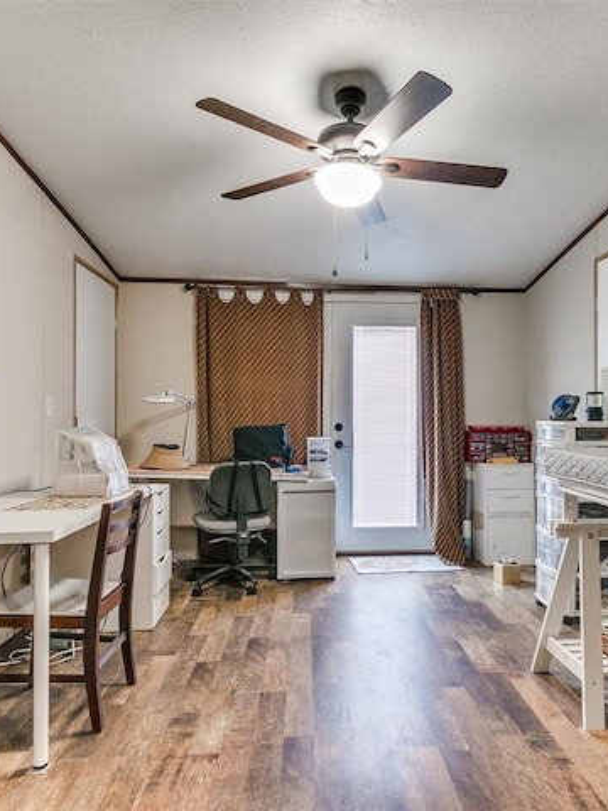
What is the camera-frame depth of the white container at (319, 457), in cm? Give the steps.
Opposite edges: (318, 436), (318, 478)
Actual span across the view ≈ 29.4 cm
Span in the image = 478 − 436 = 42 px
Focal length ≈ 600 px
Distance = focal length × actual span ÷ span in the image = 600 × 29.4 ÷ 42 = 420.0 cm
